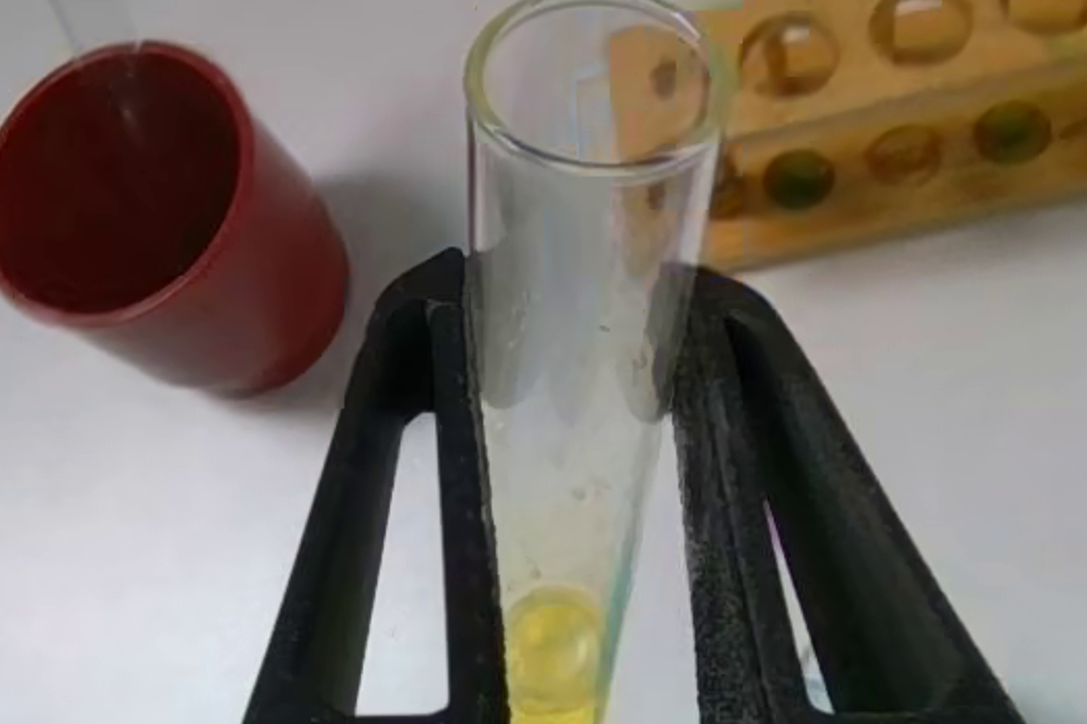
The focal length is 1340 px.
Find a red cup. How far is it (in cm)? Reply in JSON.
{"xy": [158, 237], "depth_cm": 42.9}
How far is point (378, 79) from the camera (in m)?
0.45
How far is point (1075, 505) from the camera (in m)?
0.35
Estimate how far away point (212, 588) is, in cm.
40.7
